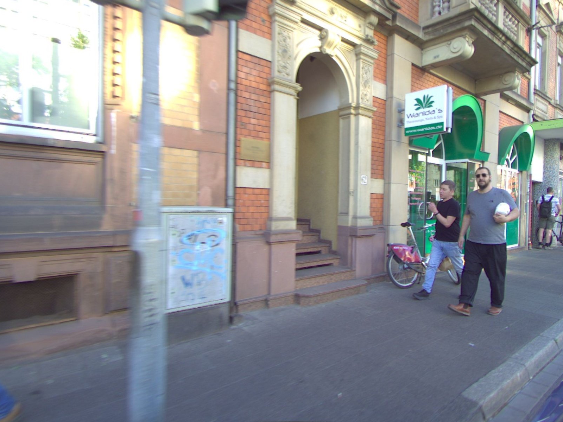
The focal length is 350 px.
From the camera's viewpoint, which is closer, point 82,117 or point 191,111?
point 82,117

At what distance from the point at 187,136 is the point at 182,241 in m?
1.16

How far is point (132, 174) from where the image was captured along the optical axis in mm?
3539

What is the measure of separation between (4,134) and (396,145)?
536 cm

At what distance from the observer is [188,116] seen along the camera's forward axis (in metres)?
3.85

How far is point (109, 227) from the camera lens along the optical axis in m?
3.42

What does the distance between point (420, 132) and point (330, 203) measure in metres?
1.91

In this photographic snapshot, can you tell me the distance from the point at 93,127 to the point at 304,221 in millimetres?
3752

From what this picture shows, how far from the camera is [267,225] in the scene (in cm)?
460

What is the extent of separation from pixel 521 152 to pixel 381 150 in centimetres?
693

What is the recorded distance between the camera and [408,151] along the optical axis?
23.5 ft

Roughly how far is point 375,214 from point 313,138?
1.73 m

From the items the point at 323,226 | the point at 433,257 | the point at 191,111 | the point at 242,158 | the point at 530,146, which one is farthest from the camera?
the point at 530,146

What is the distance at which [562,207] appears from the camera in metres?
11.0

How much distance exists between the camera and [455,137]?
8.22 metres

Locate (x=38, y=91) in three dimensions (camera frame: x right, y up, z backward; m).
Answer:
(-2.24, 1.06, -3.28)

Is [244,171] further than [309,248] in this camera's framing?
No

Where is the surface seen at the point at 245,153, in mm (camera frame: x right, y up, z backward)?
(-440, 681, -4343)

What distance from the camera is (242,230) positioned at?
14.2 ft

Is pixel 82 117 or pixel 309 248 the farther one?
pixel 309 248

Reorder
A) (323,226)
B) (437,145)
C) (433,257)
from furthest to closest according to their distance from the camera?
(437,145), (323,226), (433,257)

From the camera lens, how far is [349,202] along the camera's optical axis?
5630mm

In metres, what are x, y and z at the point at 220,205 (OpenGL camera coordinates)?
(-0.72, 0.06, -4.17)
